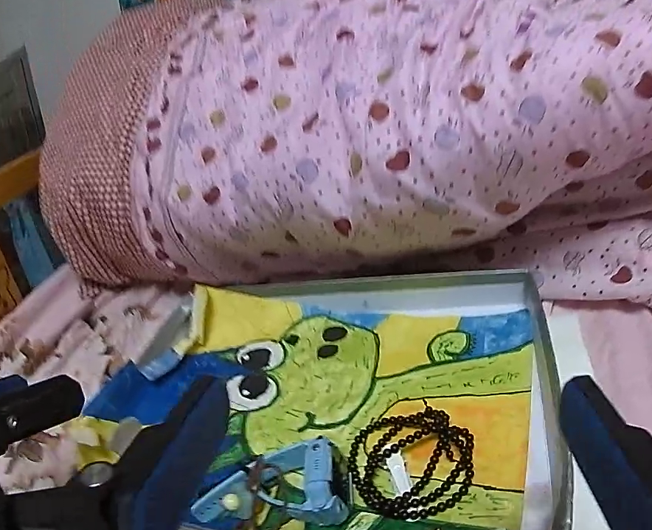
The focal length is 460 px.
Prompt: Along the viewing direction, how far away is point column 30, row 346 in millimetres?
Response: 488 mm

Prompt: Depth-wise, which is further back, point column 208, row 21 or point column 406, row 21?
Response: point column 208, row 21

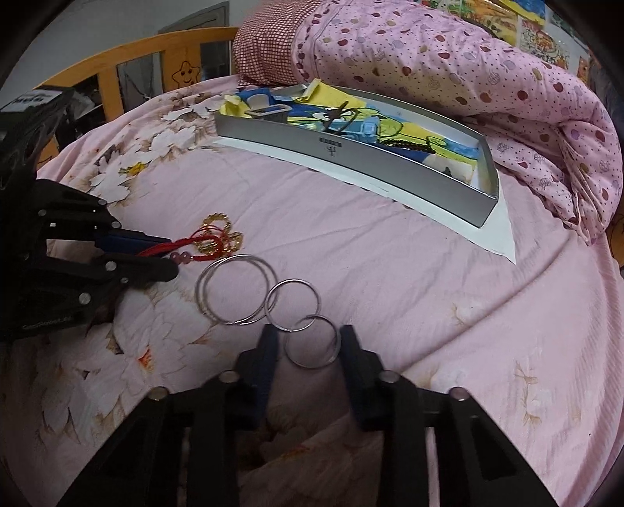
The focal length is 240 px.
Prompt: Along the viewing direction, how far away is point column 291, row 128 in millimetres?
Response: 214 mm

Prompt: Depth-wise, which is further back, point column 493, row 377 or point column 241, row 187?
Response: point column 241, row 187

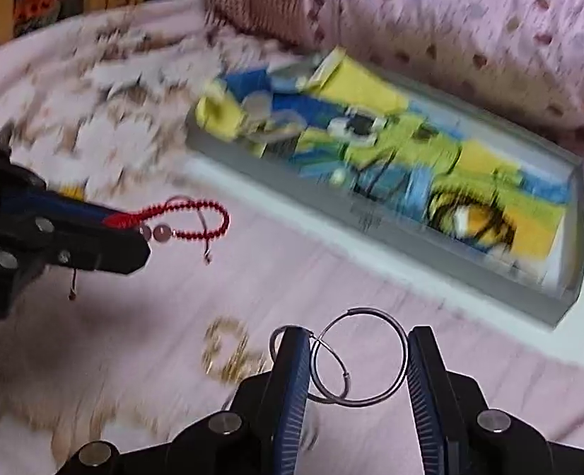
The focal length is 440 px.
Prompt: Along the viewing direction, how far away is point column 528, row 20 in millimetres?
Response: 364 mm

Prompt: Depth-wise, which is further back, point column 53, row 13 or point column 84, row 350?
Response: point column 53, row 13

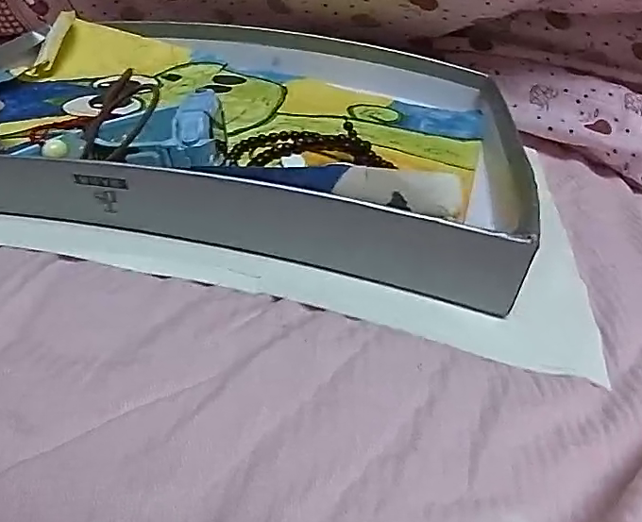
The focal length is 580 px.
Prompt: Along the viewing direction, how far away is point column 208, row 253 in millimetres?
Response: 221 mm

Prompt: Depth-wise, which is further back, point column 476, row 148 or point column 53, row 505?
Response: point column 476, row 148

